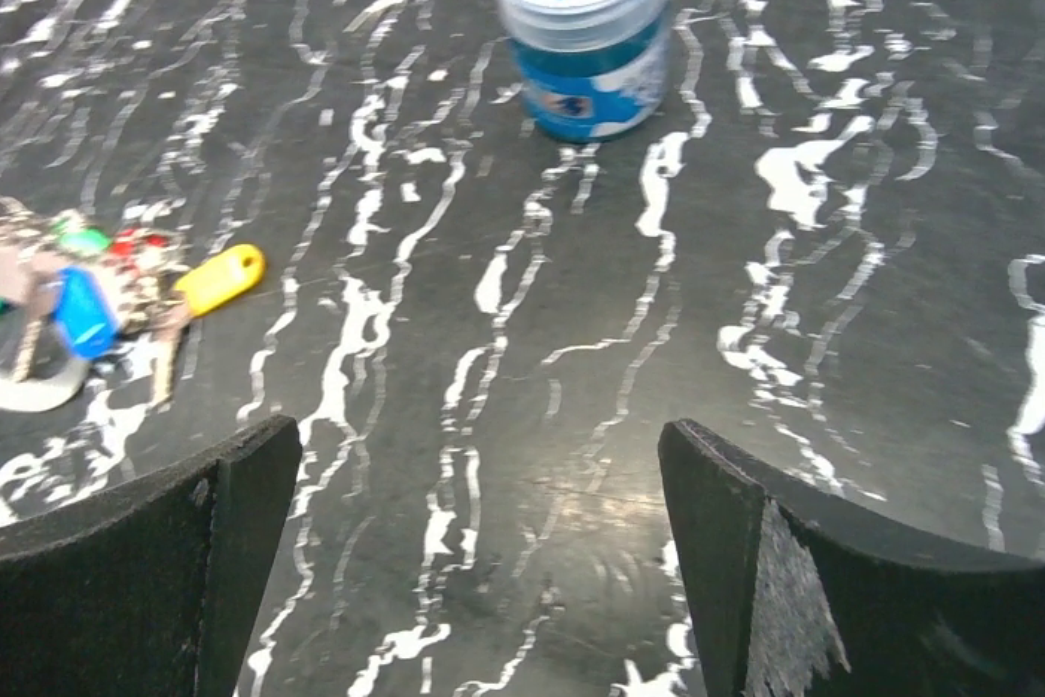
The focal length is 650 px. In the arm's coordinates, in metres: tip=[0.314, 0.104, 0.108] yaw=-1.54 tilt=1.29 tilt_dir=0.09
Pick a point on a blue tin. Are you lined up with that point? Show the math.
Blue tin: pixel (590, 36)
Where the gripper would land if lowered straight down: (542, 504)
Offset right in the picture ≈ 0.034 m
Offset up in the picture ≈ 0.154 m
Picture right, in the arm's axes = (cos(yaw), sin(yaw)) = (cos(-1.54), sin(-1.54)) = (0.031, -1.000)
Picture up, in the arm's axes = (-sin(yaw), cos(yaw)) = (1.000, 0.031)
Move = offset right × picture right + offset up × picture up = 0.034 × (0.031, -1.000) + 0.154 × (1.000, 0.031) = (0.155, -0.029) m
Goal = tip + move = (0.314, 0.104) + (0.155, -0.029) = (0.469, 0.075) m
Length of the move = √(0.155² + (-0.029)²) = 0.158 m
Lined up (within 0.02 m)? 0.158 ≥ 0.02, so no
